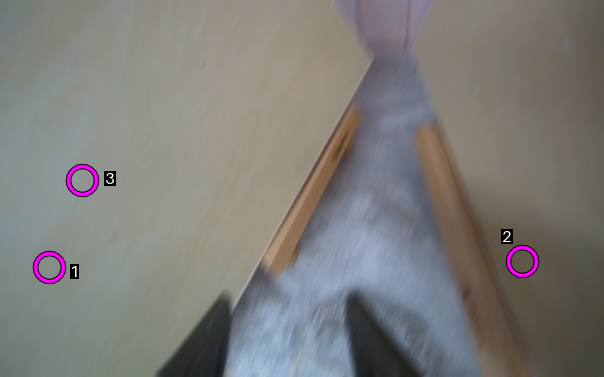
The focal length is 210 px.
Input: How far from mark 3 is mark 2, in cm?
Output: Approximately 29.1 centimetres.
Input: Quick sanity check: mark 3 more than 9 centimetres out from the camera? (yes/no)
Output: Yes.
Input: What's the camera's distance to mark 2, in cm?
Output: Approximately 12.9 centimetres.
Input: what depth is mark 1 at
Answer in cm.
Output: Approximately 14.9 centimetres.
